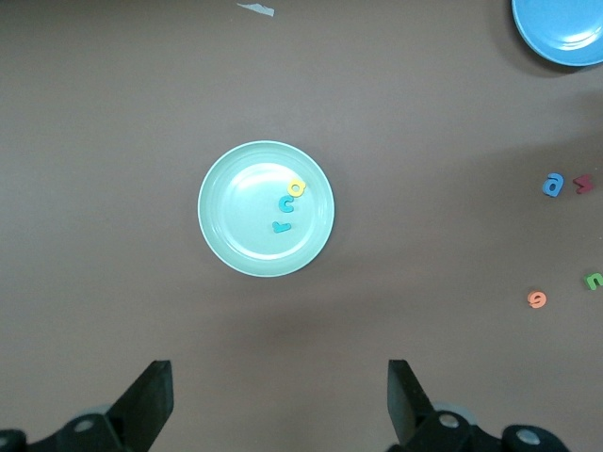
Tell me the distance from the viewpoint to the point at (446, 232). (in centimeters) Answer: about 56.1 cm
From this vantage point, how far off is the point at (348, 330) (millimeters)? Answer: about 576 mm
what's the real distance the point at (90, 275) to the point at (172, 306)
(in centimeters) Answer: about 13.5 cm
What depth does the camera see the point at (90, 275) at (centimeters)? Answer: about 56.2 cm
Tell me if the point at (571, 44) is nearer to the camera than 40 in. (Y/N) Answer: Y
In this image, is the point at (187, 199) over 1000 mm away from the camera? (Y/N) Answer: N
